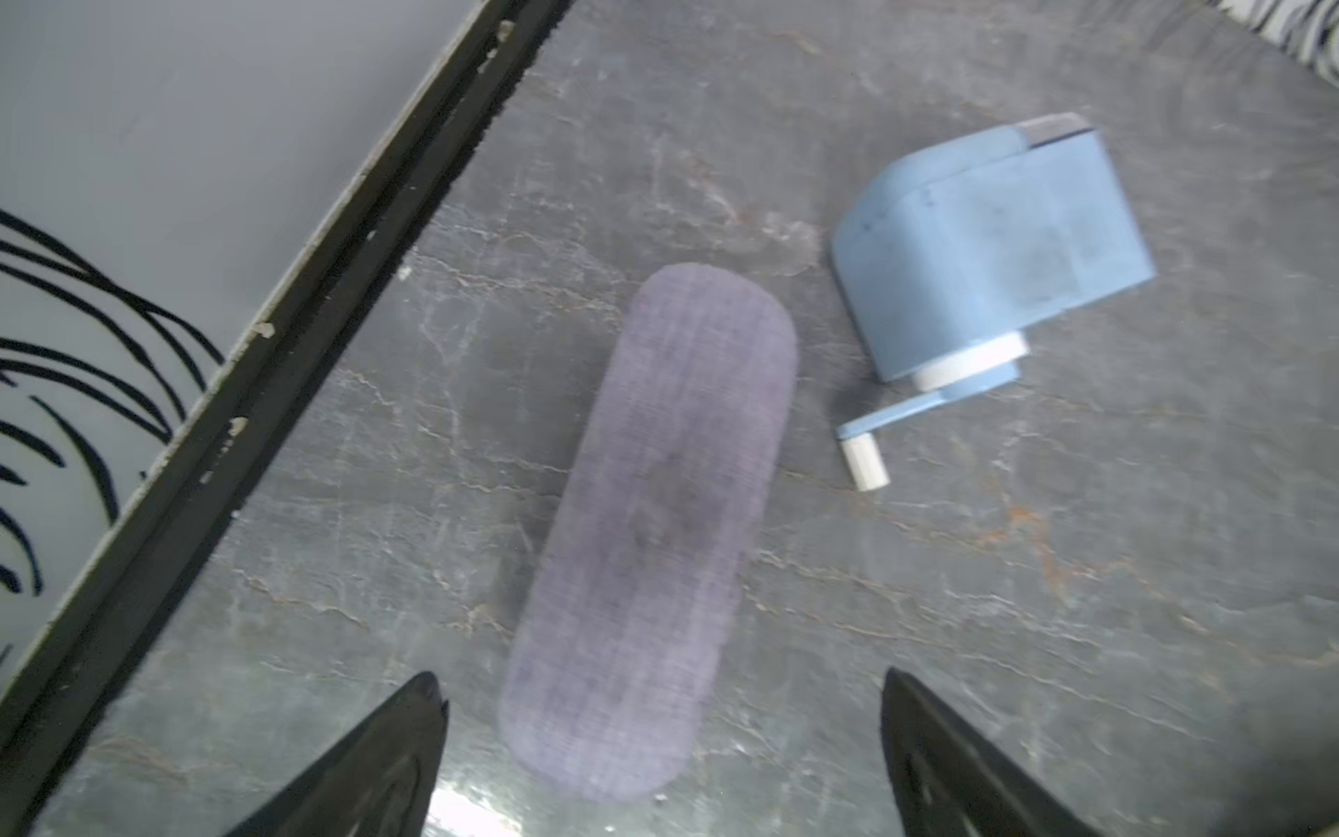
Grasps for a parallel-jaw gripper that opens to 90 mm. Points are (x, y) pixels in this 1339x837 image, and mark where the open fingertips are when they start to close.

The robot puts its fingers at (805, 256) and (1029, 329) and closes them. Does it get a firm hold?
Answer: No

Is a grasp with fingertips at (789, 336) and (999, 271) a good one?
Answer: No

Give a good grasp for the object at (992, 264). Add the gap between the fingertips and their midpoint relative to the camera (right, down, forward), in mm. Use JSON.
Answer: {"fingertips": [[859, 179], [1035, 354]], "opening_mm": 90, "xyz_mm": [106, -55, 176]}

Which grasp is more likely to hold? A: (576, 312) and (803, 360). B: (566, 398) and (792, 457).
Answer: B

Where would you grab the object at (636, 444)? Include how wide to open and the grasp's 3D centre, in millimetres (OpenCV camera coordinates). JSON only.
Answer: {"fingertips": [[543, 468], [765, 549]], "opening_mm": 84, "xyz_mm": [-3, 29, 167]}

